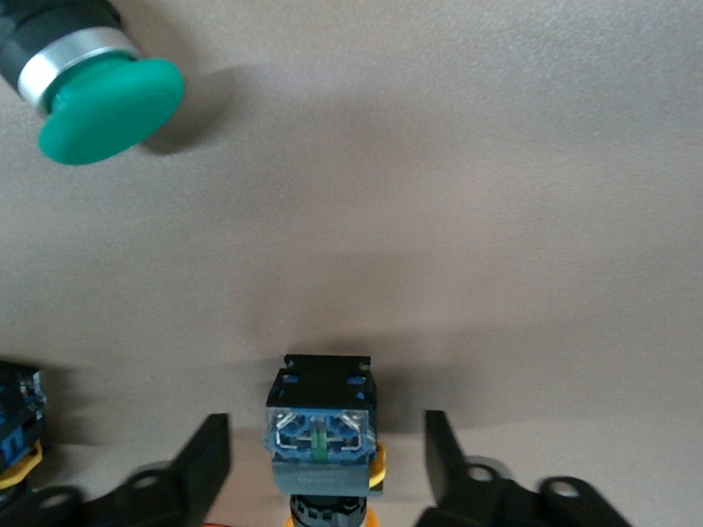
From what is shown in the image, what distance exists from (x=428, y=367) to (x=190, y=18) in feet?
0.438

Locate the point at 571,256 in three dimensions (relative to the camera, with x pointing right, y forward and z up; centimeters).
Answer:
(6.9, 13.6, 0.4)

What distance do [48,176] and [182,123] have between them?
0.162 ft

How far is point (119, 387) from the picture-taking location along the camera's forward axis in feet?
0.550

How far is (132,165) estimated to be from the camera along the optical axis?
132 millimetres

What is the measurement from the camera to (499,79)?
0.117m

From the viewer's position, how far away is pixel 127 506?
0.326 feet

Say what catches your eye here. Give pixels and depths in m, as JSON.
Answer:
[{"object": "yellow-capped button", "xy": [321, 423], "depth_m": 0.135}, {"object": "green button", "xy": [104, 93], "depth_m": 0.096}]

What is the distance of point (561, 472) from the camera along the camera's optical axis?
6.80 inches

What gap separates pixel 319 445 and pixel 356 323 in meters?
0.042

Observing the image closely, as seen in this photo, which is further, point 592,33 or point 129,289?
point 129,289

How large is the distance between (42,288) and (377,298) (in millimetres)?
120

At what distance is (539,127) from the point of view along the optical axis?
0.397ft

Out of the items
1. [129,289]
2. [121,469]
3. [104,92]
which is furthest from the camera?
[121,469]

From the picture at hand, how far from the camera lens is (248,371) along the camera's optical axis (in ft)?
0.530

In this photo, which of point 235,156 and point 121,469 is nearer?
point 235,156

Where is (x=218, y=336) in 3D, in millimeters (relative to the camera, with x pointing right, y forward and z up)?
(-50, 156, -25)

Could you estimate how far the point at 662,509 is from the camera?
17.8 centimetres
